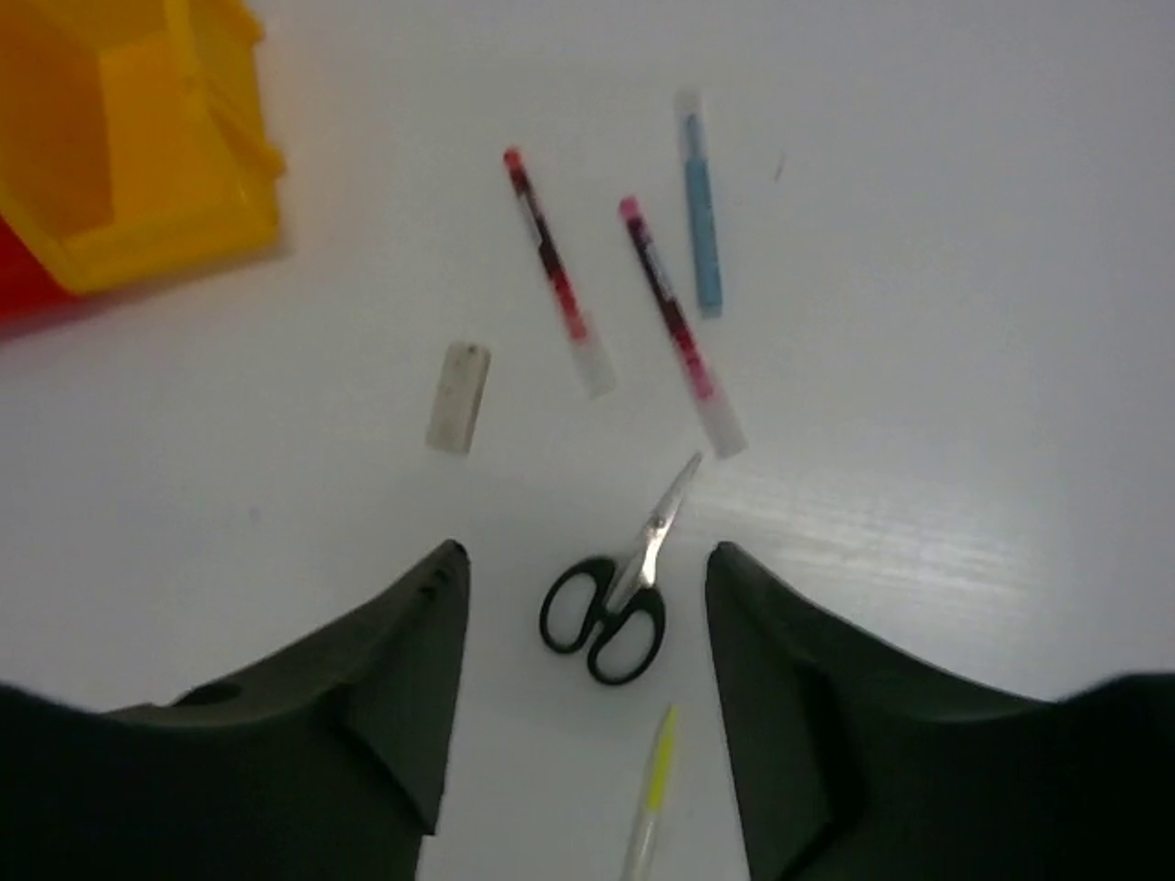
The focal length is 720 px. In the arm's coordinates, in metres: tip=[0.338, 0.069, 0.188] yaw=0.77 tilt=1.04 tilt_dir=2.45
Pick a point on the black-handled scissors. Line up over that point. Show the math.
Black-handled scissors: at (626, 591)
Spot straight below the gripper: (665, 573)
Offset right in the picture ≈ -0.018 m
Offset up in the picture ≈ -0.009 m
Picture right, in the arm's axes = (cos(yaw), sin(yaw)) = (cos(0.77), sin(0.77)) = (0.718, 0.696)
Picture up, in the arm's axes = (-sin(yaw), cos(yaw)) = (-0.696, 0.718)
Move = offset right · picture right + offset up · picture up = -0.018 · (0.718, 0.696) + (-0.009) · (-0.696, 0.718) = (-0.007, -0.019) m
New position = tip + move = (0.338, 0.069) + (-0.007, -0.019) = (0.331, 0.050) m
Distance to move = √((-0.007)² + (-0.019)²) = 0.02025 m
Lined up already (within 0.02 m)? 0.02025 ≥ 0.02, so no
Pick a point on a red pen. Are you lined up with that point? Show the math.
Red pen: at (593, 366)
Spot straight below the gripper: (665, 573)
Offset right in the picture ≈ -0.033 m
Offset up in the picture ≈ 0.101 m
Picture right, in the arm's axes = (cos(yaw), sin(yaw)) = (cos(0.77), sin(0.77)) = (0.718, 0.696)
Picture up, in the arm's axes = (-sin(yaw), cos(yaw)) = (-0.696, 0.718)
Move = offset right · picture right + offset up · picture up = -0.033 · (0.718, 0.696) + 0.101 · (-0.696, 0.718) = (-0.094, 0.050) m
New position = tip + move = (0.338, 0.069) + (-0.094, 0.050) = (0.244, 0.119) m
Distance to move = √((-0.094)² + 0.050²) = 0.106 m
Lined up (within 0.02 m)? 0.106 ≥ 0.02, so no
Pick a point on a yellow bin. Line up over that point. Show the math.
Yellow bin: at (140, 166)
Spot straight below the gripper: (665, 573)
Offset right in the picture ≈ -0.297 m
Offset up in the picture ≈ 0.235 m
Picture right, in the arm's axes = (cos(yaw), sin(yaw)) = (cos(0.77), sin(0.77)) = (0.718, 0.696)
Picture up, in the arm's axes = (-sin(yaw), cos(yaw)) = (-0.696, 0.718)
Move = offset right · picture right + offset up · picture up = -0.297 · (0.718, 0.696) + 0.235 · (-0.696, 0.718) = (-0.377, -0.038) m
New position = tip + move = (0.338, 0.069) + (-0.377, -0.038) = (-0.039, 0.031) m
Distance to move = √((-0.377)² + (-0.038)²) = 0.379 m
Lined up already (within 0.02 m)? 0.379 ≥ 0.02, so no
